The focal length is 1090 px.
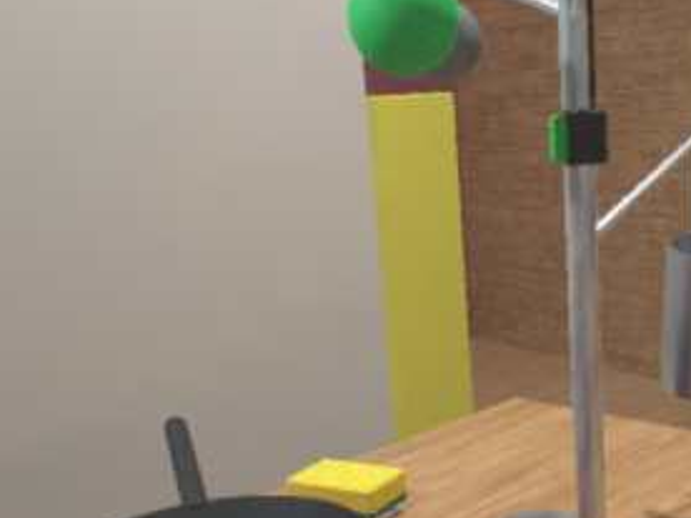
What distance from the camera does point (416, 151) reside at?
2065 millimetres

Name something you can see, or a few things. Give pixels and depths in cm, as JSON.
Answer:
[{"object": "plug", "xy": [579, 138], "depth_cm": 58.8}]

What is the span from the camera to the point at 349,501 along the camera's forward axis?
967mm

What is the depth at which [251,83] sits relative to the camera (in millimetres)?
1322

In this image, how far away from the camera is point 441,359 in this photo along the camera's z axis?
2141 millimetres

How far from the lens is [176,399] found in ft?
4.178
